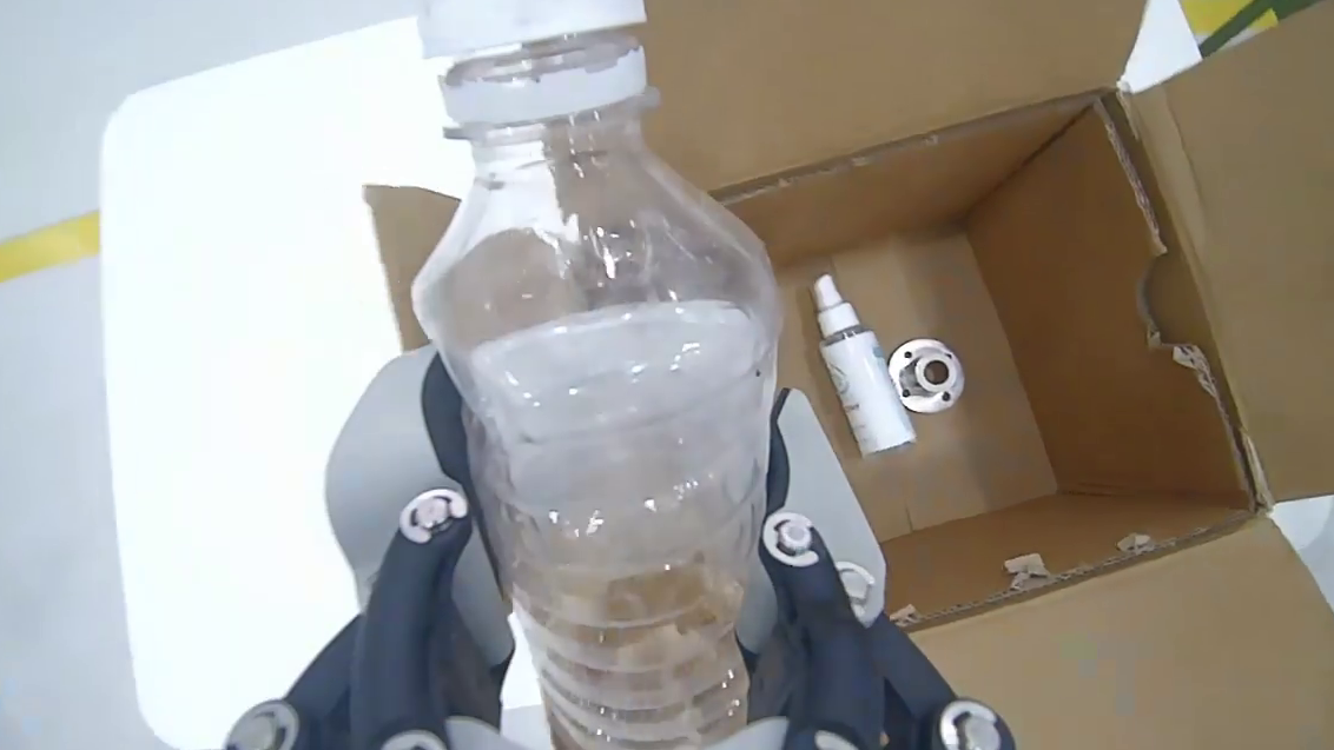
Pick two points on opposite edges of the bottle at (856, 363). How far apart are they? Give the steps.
Actual size ≈ 13.6 cm
Edge pixels: (821, 275), (890, 449)
Size in pixels = √((890 − 821)² + (449 − 275)²) = 187 px
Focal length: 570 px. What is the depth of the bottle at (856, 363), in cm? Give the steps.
Depth = focal length × actual size ÷ size in pixels = 570 × 13.6 ÷ 187 = 41.5 cm
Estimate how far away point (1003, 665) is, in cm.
23.4
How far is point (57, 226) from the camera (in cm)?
116.4
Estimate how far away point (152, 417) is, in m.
0.467
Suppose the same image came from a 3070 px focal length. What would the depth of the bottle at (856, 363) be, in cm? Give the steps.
Depth = focal length × actual size ÷ size in pixels = 3070 × 13.6 ÷ 187 = 223.3 cm
